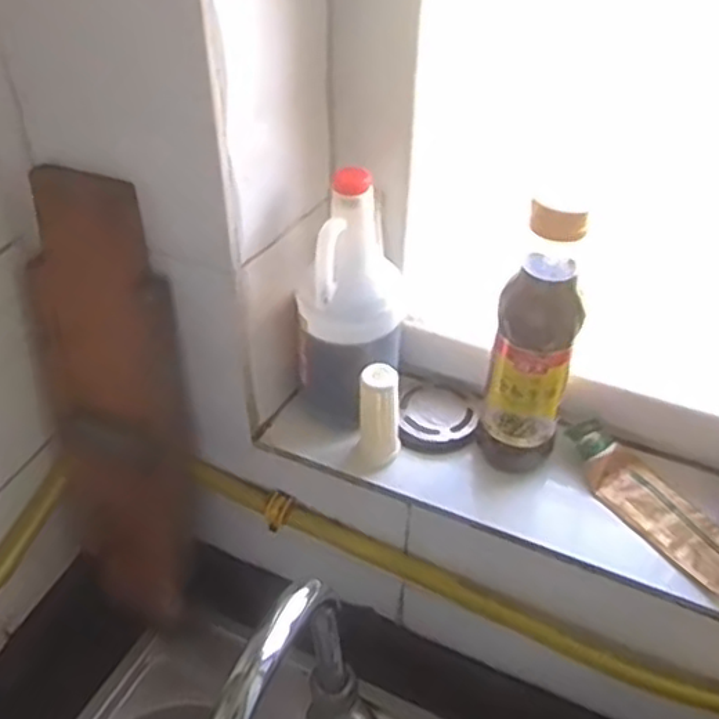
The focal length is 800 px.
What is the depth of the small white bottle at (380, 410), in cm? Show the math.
Edges: (378, 362), (377, 470)
True size ≈ 8.7 cm
Size in pixels = sqrt((378 - 377)^2 + (470 - 362)^2) = 108 px
Depth = focal length * true size / size in pixels = 800 * 8.7 / 108 = 64.4 cm
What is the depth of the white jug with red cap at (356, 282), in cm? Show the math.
Edges: (343, 167), (353, 431)
True size ≈ 21.5 cm
Size in pixels = sqrt((353 - 343)^2 + (431 - 167)^2) = 264 px
Depth = focal length * true size / size in pixels = 800 * 21.5 / 264 = 65.2 cm
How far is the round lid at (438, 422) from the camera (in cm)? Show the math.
Edges: (399, 421), (478, 421)
True size ≈ 7.0 cm
Size in pixels = 478 - 399 = 79 px
Depth = focal length * true size / size in pixels = 800 * 7.0 / 79 = 70.9 cm
